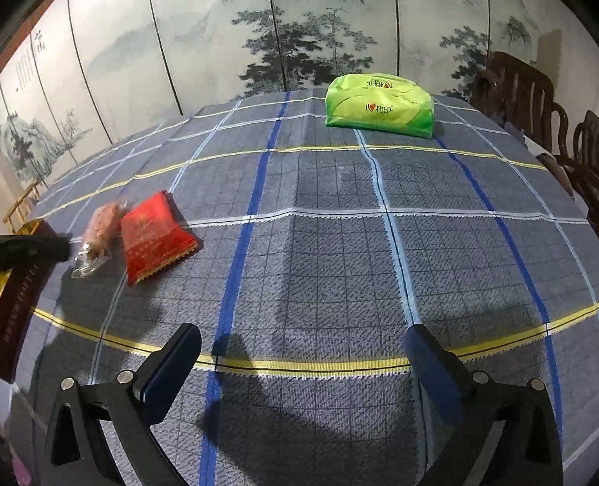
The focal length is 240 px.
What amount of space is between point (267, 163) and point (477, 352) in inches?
9.26

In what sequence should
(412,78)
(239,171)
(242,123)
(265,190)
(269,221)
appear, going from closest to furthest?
(269,221) < (265,190) < (239,171) < (242,123) < (412,78)

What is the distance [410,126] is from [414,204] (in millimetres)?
136

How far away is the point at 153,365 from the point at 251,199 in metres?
0.15

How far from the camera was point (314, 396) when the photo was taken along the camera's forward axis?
0.10 meters

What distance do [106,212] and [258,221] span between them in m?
0.18

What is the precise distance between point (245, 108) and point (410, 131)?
0.30 meters

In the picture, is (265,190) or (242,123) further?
(242,123)

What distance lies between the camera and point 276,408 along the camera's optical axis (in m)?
0.09

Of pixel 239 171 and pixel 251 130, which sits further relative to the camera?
pixel 251 130

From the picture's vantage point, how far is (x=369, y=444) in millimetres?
76

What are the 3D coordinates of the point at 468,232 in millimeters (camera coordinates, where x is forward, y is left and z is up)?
(148, -126, 9)

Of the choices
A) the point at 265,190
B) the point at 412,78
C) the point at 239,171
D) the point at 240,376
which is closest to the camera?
the point at 240,376

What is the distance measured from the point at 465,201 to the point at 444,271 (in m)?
0.09

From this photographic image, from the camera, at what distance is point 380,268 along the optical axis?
0.14 metres

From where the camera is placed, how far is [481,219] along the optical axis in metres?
0.15

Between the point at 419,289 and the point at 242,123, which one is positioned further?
the point at 242,123

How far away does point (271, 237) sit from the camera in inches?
6.52

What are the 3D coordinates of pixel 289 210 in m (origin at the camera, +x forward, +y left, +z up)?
(0.181, 0.008, 0.024)

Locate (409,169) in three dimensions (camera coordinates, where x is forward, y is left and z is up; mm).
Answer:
(205, -104, 71)

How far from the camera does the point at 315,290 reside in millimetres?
134

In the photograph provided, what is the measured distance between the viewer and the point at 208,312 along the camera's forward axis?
0.433ft

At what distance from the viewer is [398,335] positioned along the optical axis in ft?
0.36
